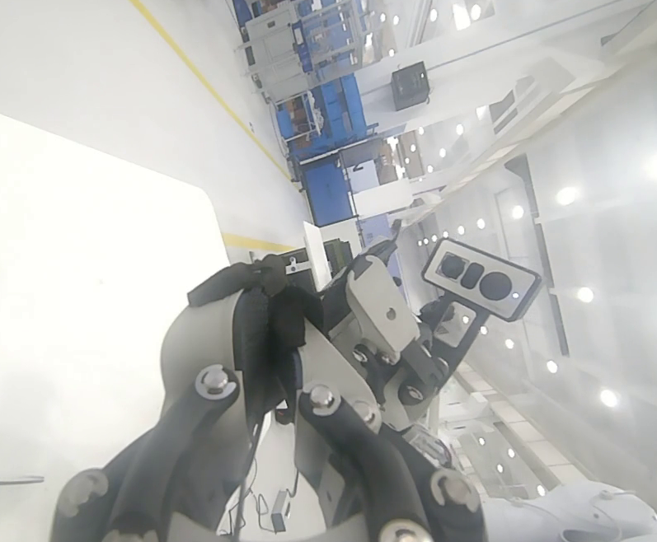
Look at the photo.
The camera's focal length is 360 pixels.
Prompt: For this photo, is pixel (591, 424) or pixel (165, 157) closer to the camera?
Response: Pixel (165, 157)

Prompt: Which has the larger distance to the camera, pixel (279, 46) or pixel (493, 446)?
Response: Pixel (493, 446)

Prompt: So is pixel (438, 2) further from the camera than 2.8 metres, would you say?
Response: Yes

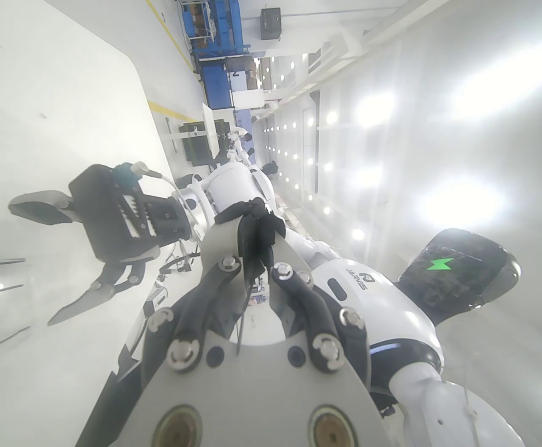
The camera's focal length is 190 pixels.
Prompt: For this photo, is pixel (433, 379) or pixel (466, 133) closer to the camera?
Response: Pixel (433, 379)

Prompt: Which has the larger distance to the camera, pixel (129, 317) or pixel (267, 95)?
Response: Pixel (267, 95)

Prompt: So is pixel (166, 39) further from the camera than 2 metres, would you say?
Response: Yes

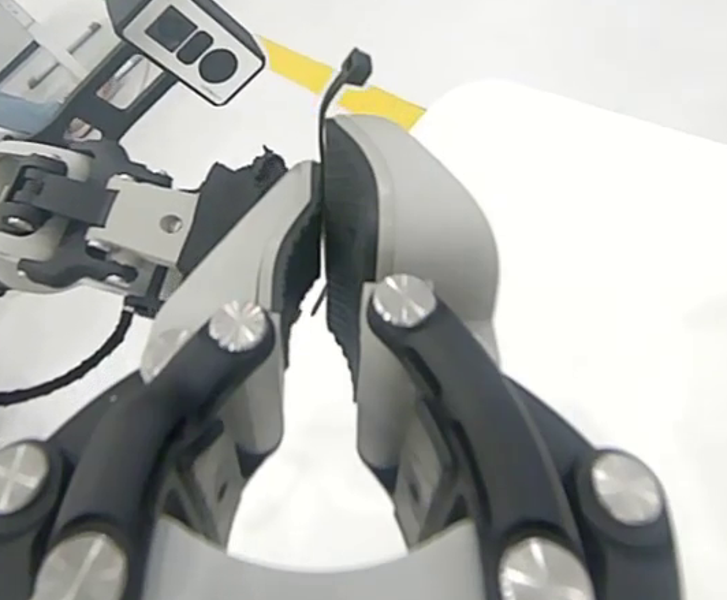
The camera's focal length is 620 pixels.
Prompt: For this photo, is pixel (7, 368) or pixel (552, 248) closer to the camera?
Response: Pixel (552, 248)

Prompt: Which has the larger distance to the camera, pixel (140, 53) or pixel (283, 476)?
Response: Pixel (283, 476)

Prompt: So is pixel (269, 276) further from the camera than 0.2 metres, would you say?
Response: No

